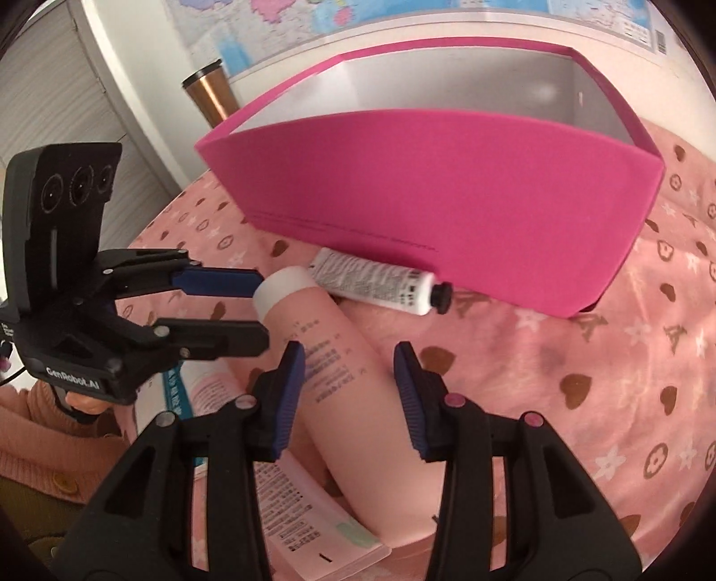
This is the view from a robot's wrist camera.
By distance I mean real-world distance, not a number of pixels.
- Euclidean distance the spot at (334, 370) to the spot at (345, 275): 0.07 metres
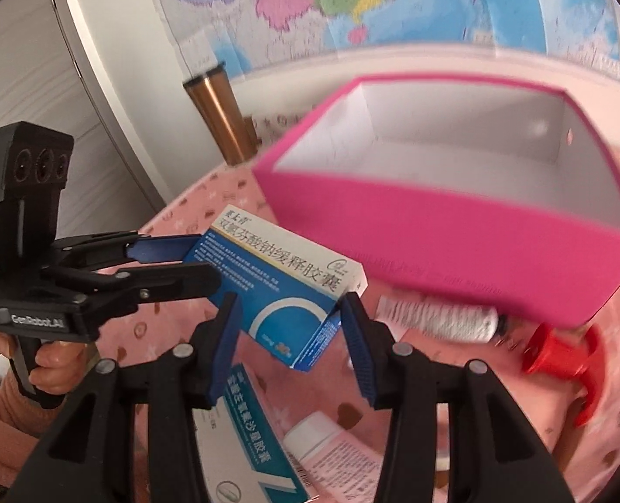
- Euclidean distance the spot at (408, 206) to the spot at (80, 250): 0.21 metres
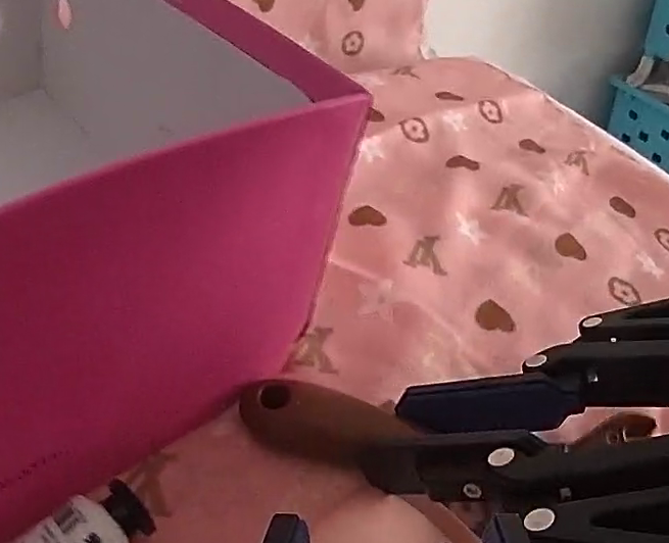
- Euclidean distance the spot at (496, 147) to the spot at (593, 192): 0.06 metres
